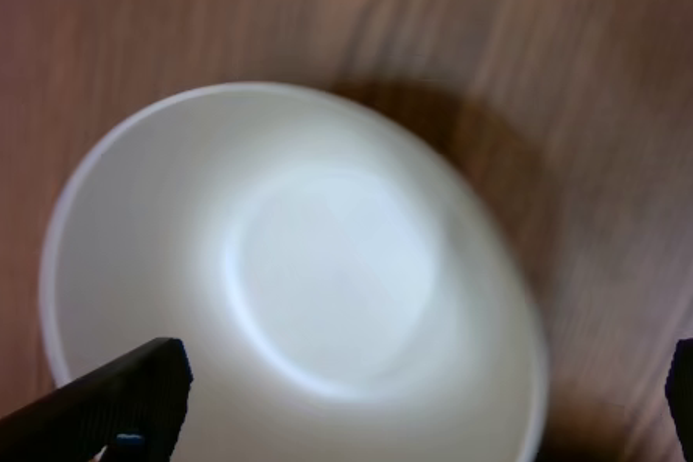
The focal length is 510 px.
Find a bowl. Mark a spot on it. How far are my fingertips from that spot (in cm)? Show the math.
Where the fingertips would meet: pixel (419, 368), depth ≈ 9.5 cm
Bowl: pixel (271, 234), depth ≈ 21.9 cm
Ahead = object depth - fingertip depth = 21.9 - 9.5 = 12.4 cm
Right of the fingertips ≈ -6.4 cm
Down from the fingertips ≈ -1.3 cm
Total distance = sqrt(ahead^2 + right^2 + down^2) = sqrt(12.4^2 + (-6.4)^2 + (-1.3)^2) = 14.0 cm
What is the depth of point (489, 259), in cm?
20.2
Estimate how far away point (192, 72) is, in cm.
21.5
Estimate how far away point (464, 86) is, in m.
0.192
